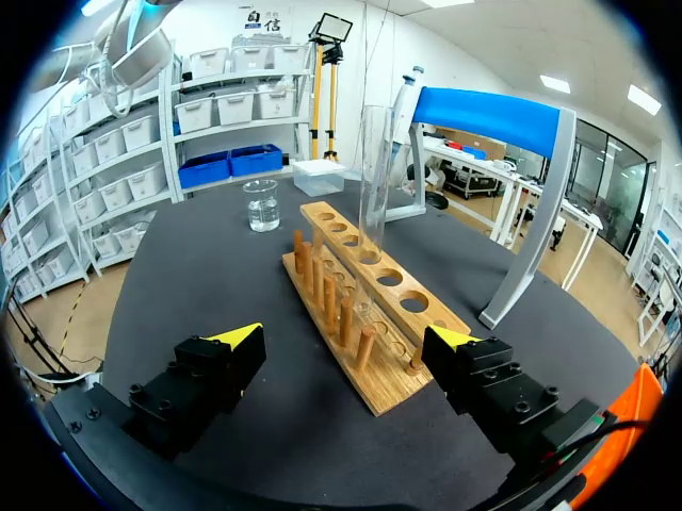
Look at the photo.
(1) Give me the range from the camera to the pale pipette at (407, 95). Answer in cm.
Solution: 28.1 cm
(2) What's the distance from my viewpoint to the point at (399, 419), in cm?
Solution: 14.5 cm
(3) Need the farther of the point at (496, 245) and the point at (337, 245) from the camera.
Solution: The point at (496, 245)
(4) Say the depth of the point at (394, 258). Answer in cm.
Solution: 34.2 cm
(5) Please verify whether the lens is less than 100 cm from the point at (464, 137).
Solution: No
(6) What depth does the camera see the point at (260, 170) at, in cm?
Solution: 158.0 cm
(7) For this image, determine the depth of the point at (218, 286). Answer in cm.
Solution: 27.3 cm
